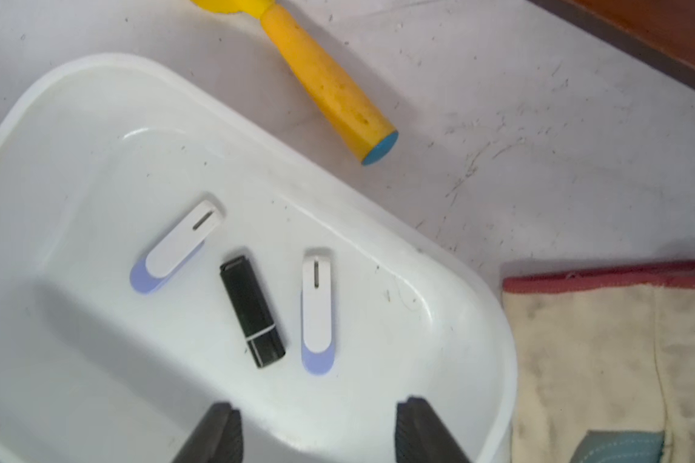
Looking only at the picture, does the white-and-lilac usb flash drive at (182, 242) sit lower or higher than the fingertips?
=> Higher.
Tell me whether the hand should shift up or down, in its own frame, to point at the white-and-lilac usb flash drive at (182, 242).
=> down
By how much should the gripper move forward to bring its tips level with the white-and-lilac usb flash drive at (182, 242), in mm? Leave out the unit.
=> 133
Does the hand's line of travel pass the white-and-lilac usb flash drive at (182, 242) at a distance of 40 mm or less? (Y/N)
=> N.
